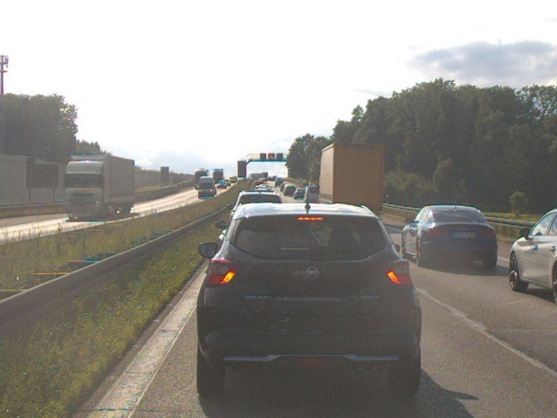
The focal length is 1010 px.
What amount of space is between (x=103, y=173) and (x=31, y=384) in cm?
6099

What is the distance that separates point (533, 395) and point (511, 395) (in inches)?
8.4

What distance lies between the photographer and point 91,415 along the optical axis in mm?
7291

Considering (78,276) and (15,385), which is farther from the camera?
(78,276)

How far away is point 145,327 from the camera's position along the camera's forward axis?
39.1ft

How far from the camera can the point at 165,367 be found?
9184mm

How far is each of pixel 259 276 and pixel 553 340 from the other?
4916 millimetres

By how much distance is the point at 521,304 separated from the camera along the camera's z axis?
15.1 meters

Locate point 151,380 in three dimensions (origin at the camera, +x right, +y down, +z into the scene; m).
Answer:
(-1.07, 1.38, 8.63)

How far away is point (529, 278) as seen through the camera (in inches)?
668

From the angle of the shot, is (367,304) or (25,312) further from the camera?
(25,312)

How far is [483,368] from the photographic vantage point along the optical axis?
9.15 meters

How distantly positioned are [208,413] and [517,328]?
5686 mm

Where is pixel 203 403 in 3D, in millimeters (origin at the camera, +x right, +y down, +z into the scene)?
(-550, 1370, 7532)

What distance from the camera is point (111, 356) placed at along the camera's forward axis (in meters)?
9.35

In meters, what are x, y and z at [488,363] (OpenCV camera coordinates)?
(1.99, 1.39, 9.53)

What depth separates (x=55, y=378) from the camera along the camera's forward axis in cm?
722

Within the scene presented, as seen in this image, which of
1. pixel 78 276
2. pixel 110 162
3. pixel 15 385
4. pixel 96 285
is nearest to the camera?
pixel 15 385

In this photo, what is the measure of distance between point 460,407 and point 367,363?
756 mm

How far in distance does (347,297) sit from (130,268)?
8.18m

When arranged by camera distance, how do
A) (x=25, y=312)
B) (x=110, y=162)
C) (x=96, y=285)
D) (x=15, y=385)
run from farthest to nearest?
(x=110, y=162)
(x=96, y=285)
(x=25, y=312)
(x=15, y=385)

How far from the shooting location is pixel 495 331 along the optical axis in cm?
1193
